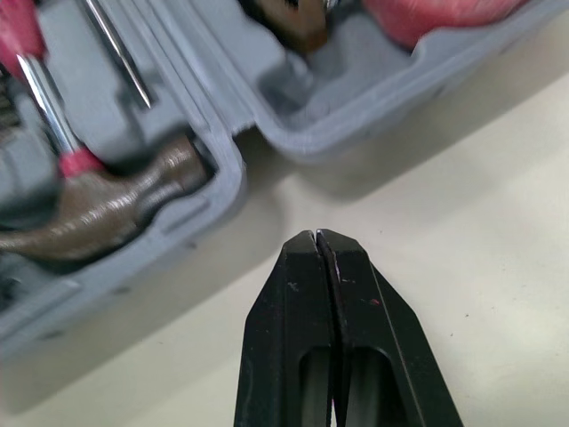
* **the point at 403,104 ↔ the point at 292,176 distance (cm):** 3.6
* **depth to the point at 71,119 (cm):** 11.1
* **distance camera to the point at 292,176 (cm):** 10.5
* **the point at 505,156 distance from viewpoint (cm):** 9.8
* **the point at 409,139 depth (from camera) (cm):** 10.1
